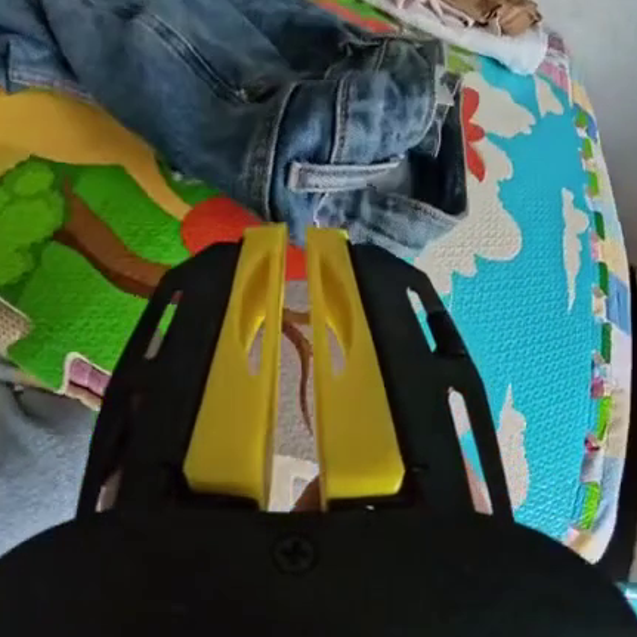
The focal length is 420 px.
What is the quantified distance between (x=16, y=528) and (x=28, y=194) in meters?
0.249

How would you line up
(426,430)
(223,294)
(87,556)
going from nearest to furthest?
(87,556), (426,430), (223,294)

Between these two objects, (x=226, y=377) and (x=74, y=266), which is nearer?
(x=226, y=377)

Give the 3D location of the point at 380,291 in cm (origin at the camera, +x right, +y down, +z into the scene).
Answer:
(1.4, -0.6, 9.5)

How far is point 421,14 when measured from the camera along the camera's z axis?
0.499 metres

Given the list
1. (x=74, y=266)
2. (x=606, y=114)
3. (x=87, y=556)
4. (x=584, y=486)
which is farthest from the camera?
(x=606, y=114)

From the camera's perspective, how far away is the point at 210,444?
68 millimetres

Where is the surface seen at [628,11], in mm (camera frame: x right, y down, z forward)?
(758, -665, 635)

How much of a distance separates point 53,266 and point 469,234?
0.356 m

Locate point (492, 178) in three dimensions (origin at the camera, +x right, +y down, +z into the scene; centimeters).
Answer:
(19.6, -14.8, 42.1)

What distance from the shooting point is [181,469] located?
0.216 feet

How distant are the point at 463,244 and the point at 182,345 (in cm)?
34.0

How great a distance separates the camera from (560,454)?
32.9cm

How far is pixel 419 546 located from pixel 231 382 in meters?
0.043

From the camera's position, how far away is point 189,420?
2.79 inches

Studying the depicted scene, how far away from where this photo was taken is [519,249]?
1.286 feet

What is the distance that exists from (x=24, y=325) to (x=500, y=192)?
18.01 inches

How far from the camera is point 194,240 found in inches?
11.35

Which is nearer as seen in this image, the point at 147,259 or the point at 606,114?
the point at 147,259

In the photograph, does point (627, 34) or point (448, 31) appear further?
point (627, 34)

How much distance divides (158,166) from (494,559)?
0.327 metres

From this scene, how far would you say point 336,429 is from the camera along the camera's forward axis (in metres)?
0.072

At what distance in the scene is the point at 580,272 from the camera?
0.412 meters
